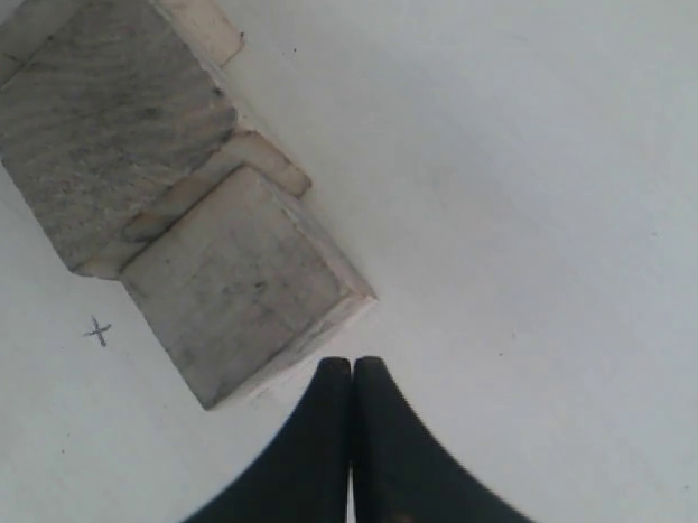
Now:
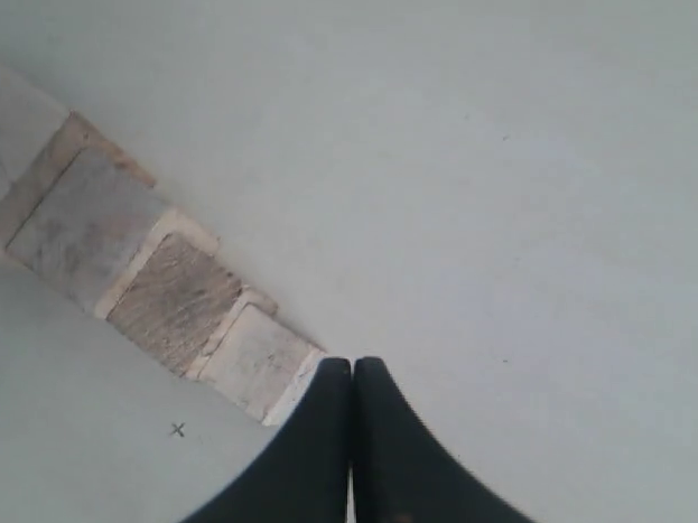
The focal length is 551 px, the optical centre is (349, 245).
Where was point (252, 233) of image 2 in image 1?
[303, 38]
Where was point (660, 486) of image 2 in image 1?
out of view
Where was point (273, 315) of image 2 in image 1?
[299, 197]
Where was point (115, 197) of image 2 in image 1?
out of view
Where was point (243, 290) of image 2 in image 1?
[237, 134]
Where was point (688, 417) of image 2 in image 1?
out of view
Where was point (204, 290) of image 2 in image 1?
[160, 111]
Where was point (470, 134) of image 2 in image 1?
out of view
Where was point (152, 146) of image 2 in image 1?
out of view
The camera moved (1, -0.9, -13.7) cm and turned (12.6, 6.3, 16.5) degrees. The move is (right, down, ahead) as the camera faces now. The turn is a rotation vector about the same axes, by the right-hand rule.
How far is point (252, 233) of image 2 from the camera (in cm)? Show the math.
Same point in image 1: (303, 38)
Lens distortion: small
Without the rotation = (303, 38) rotated by (-12.6, -6.3, -16.5) degrees = (207, 192)
Parallax in x = 207 − 252 = -45 px
Pixels from centre = 207 − 349 = -142 px
Depth = (focal length × move right − pixels from centre × move ahead) ÷ parallax = (551 × 1 − (-142) × (-13.7)) ÷ (-45) = (551 − 1945.4) ÷ (-45) = -1394.4 ÷ (-45) = 31.0 cm
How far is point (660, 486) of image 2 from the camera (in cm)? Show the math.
Same point in image 1: out of view, so can't triangulate
Depth ≈ 23.7 cm
